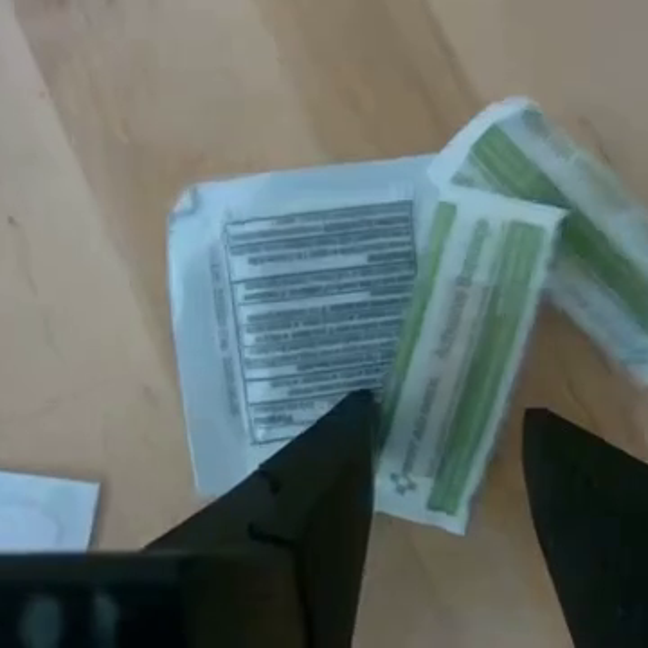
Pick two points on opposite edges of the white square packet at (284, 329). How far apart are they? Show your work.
Actual span ≈ 4.3 cm
Endpoints: (175, 341), (404, 316)
Apparent span = √((404 - 175)² + (341 - 316)²) = 230 px
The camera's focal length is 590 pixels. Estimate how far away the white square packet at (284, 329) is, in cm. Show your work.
Distance from the camera = focal length · actual span / apparent span = 590 · 4.3 / 230 = 11.0 cm
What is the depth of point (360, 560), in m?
0.10
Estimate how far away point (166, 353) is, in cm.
10.8
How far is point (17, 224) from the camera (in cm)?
10.8
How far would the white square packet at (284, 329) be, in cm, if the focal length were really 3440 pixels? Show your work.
Distance from the camera = focal length · actual span / apparent span = 3440 · 4.3 / 230 = 64.3 cm
